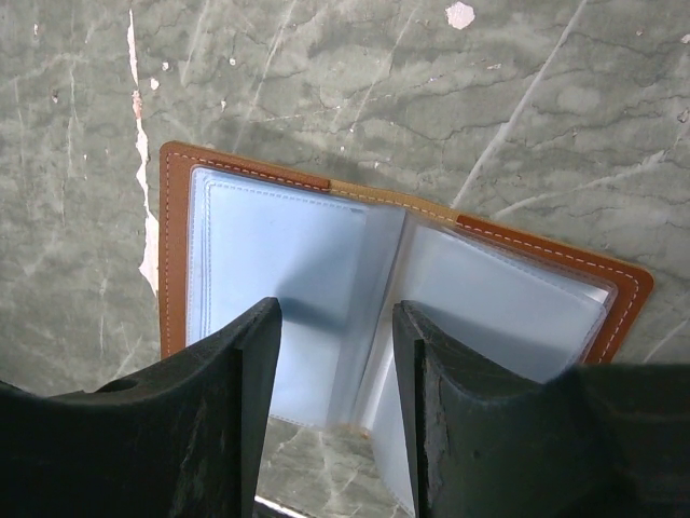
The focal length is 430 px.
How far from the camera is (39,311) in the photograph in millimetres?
232

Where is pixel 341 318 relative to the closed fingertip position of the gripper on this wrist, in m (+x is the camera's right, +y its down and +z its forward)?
(-0.001, 0.007, 0.009)

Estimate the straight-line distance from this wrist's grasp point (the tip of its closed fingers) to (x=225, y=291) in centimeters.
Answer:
4.8

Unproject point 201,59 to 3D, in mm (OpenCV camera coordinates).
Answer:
(-53, -69, 148)

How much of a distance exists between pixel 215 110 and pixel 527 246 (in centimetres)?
11.7

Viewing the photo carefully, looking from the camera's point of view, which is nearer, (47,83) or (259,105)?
(259,105)

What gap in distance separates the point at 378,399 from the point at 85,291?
0.513 feet

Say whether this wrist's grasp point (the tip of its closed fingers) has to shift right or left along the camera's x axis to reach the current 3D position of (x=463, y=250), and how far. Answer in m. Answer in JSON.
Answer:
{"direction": "right", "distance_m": 0.038}

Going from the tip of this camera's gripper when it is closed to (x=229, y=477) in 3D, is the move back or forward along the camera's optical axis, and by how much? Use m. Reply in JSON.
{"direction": "back", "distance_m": 0.060}

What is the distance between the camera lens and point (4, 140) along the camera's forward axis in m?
0.20

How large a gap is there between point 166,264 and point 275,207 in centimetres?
7.2

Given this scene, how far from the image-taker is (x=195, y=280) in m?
0.17

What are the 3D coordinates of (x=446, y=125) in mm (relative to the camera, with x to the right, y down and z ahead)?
(28, -39, 128)

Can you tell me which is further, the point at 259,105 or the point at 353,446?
the point at 353,446

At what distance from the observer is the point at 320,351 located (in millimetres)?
166

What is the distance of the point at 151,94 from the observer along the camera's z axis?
0.523 feet

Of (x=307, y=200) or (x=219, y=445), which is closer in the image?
(x=219, y=445)

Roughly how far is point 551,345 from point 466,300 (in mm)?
30

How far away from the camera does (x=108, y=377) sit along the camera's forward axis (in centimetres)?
23.0

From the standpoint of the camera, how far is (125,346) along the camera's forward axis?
21.6 cm

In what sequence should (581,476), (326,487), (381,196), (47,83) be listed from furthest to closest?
(326,487), (47,83), (381,196), (581,476)

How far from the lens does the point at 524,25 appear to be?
113 millimetres

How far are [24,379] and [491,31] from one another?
31.6 centimetres

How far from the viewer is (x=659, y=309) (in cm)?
12.5

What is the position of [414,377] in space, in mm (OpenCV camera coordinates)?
(15, 29, 101)

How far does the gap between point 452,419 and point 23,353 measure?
286 millimetres

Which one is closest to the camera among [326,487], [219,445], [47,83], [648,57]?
[219,445]
